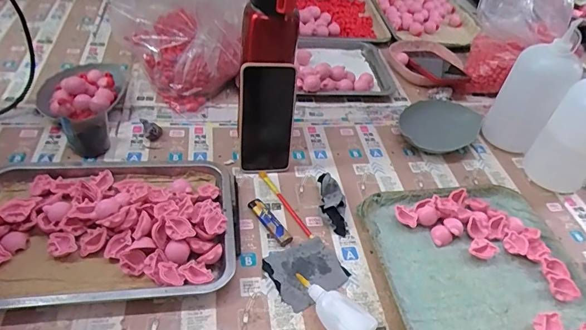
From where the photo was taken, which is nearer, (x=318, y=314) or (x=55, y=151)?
(x=318, y=314)

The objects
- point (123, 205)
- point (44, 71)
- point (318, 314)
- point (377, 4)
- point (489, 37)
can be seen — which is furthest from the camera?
point (377, 4)

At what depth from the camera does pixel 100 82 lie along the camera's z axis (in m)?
0.663

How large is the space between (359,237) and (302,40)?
496mm

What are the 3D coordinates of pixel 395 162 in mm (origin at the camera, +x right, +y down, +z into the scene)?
(167, -4, 664)

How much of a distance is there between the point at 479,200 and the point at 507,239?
6.9 cm

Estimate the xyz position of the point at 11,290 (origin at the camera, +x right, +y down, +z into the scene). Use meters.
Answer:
(-0.304, 0.135, 0.439)

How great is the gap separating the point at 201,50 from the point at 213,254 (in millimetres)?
365

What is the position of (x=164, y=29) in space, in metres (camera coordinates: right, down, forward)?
(-0.216, -0.228, 0.684)

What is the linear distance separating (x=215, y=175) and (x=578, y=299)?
19.48 inches

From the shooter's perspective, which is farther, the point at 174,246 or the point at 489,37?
the point at 489,37

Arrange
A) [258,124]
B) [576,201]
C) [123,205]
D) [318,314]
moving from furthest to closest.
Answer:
1. [576,201]
2. [258,124]
3. [123,205]
4. [318,314]

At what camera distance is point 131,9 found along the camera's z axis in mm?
678

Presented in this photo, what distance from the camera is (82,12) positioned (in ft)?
2.880

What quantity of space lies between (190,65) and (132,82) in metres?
0.121

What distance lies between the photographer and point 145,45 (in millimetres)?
682

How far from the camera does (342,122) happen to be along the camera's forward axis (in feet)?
2.357

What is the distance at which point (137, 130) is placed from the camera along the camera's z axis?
0.637m

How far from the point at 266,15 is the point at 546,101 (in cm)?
46.3

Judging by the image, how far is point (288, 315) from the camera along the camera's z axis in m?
0.459

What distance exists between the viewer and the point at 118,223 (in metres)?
0.487

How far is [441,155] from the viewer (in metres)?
0.687

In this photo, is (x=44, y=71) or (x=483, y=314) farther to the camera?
(x=44, y=71)
